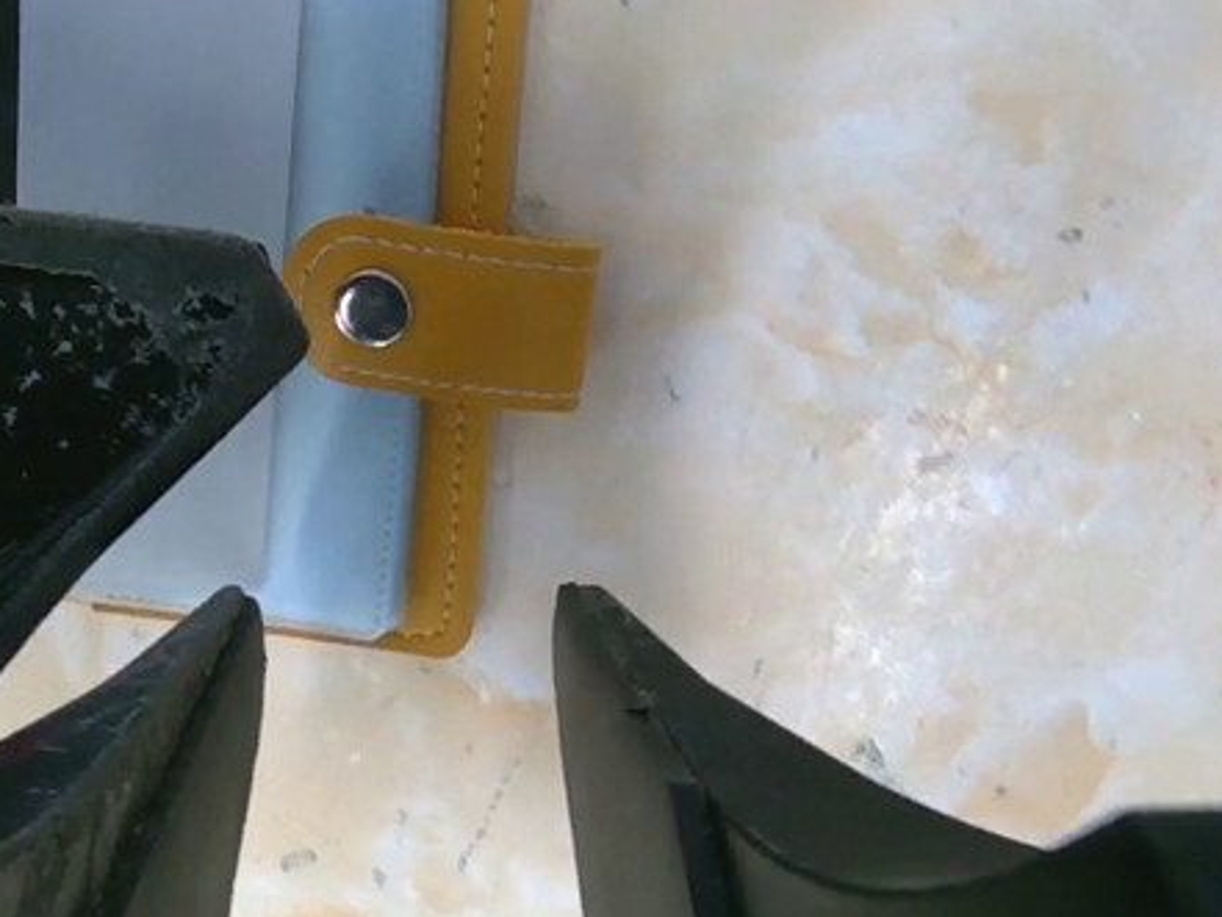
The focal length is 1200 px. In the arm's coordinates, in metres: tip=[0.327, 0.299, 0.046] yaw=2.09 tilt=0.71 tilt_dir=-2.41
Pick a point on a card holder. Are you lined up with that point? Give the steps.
Card holder: at (483, 286)
Where the gripper would land if it went straight down: (440, 552)
Gap right in the picture: about 0.008 m
Gap up in the picture: about 0.039 m
Picture right, in the arm's axes = (cos(yaw), sin(yaw)) = (cos(2.09), sin(2.09)) = (-0.496, 0.868)
Picture up, in the arm's axes = (-sin(yaw), cos(yaw)) = (-0.868, -0.496)
Move = gap right * picture right + gap up * picture up = 0.008 * (-0.496, 0.868) + 0.039 * (-0.868, -0.496) = (-0.038, -0.012) m
Goal = tip + move = (0.327, 0.299) + (-0.038, -0.012) = (0.289, 0.287) m
Distance to move = sqrt((-0.038)^2 + (-0.012)^2) = 0.040 m
Lined up (within 0.02 m)? 0.040 >= 0.02, so no
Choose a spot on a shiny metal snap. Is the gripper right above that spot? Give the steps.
Shiny metal snap: at (375, 306)
Where the gripper would land if it went straight down: (440, 552)
Gap right in the picture: about -0.005 m
Gap up in the picture: about 0.036 m
Picture right, in the arm's axes = (cos(yaw), sin(yaw)) = (cos(2.09), sin(2.09)) = (-0.496, 0.868)
Picture up, in the arm's axes = (-sin(yaw), cos(yaw)) = (-0.868, -0.496)
Move = gap right * picture right + gap up * picture up = -0.005 * (-0.496, 0.868) + 0.036 * (-0.868, -0.496) = (-0.029, -0.022) m
Goal = tip + move = (0.327, 0.299) + (-0.029, -0.022) = (0.298, 0.277) m
Distance to move = sqrt((-0.029)^2 + (-0.022)^2) = 0.036 m
Lined up (within 0.02 m)? 0.036 >= 0.02, so no
